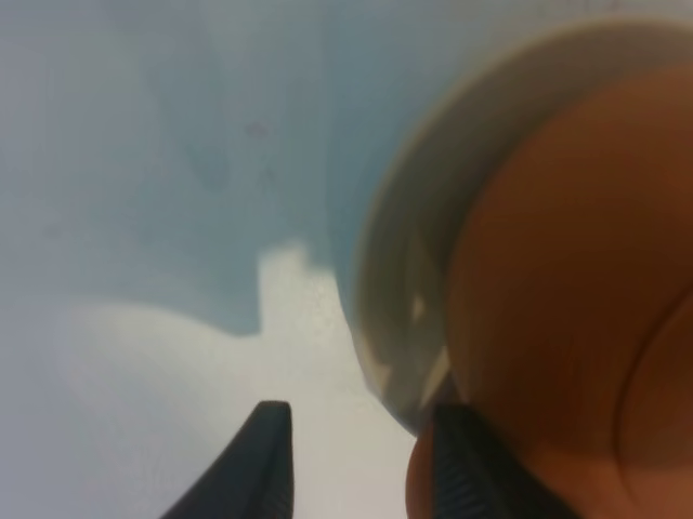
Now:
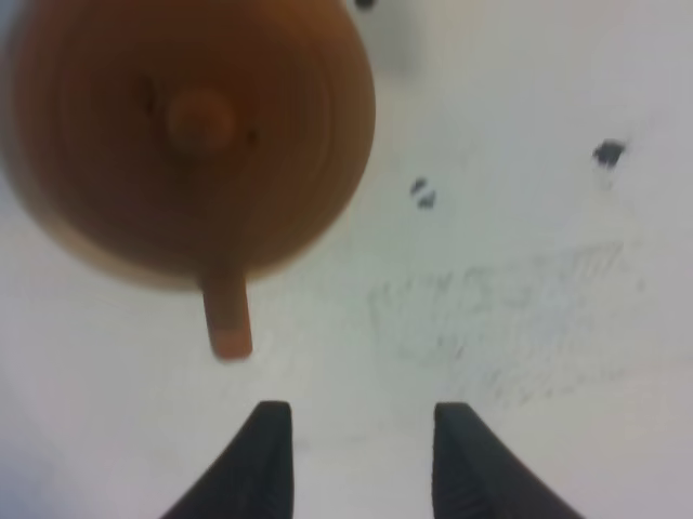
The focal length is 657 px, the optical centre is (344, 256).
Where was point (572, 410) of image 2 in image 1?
out of view
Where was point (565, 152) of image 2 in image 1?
out of view
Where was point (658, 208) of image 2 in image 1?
out of view
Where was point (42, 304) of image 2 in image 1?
[364, 463]
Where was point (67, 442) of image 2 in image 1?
out of view
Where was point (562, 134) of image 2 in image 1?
out of view
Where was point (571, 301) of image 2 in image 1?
out of view
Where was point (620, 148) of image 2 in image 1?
out of view
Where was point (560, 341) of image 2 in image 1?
out of view
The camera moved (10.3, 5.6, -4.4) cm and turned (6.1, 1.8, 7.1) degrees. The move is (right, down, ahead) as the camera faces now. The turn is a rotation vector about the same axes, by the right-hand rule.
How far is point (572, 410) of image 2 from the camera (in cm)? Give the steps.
Match in image 1: out of view, so can't triangulate
Depth by eye ≈ 26.1 cm
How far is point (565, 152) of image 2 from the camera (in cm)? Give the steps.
Match in image 1: out of view, so can't triangulate
Depth by eye ≈ 23.5 cm
